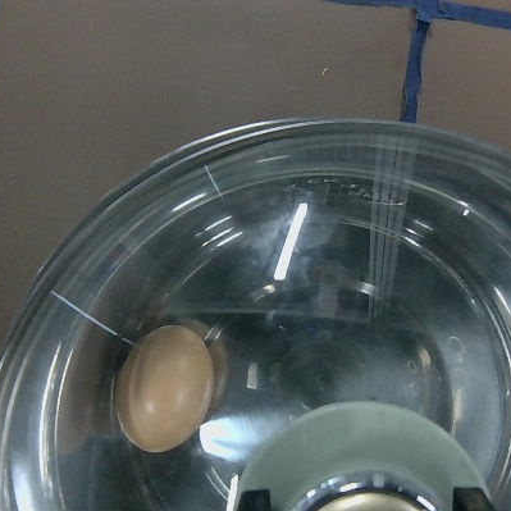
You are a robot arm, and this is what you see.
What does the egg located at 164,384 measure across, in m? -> About 0.044m
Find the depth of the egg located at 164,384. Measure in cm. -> About 26.5cm
